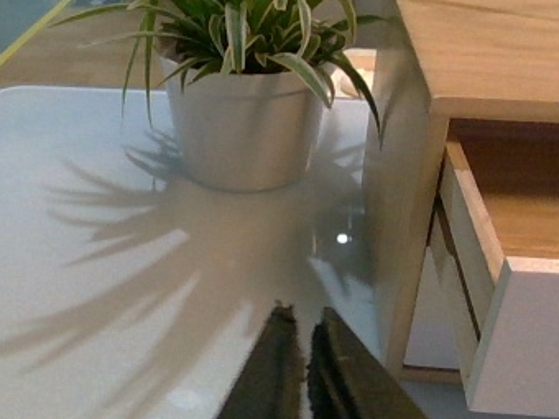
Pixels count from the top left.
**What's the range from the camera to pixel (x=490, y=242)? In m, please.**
approximately 0.272 m

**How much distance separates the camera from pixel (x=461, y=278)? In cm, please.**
approximately 30.7 cm

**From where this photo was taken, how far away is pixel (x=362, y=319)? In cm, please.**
approximately 49.7 cm

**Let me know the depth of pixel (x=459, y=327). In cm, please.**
approximately 30.0 cm

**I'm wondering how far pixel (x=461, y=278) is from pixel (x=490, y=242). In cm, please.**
approximately 4.0 cm

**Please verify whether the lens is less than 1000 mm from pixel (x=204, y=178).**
yes

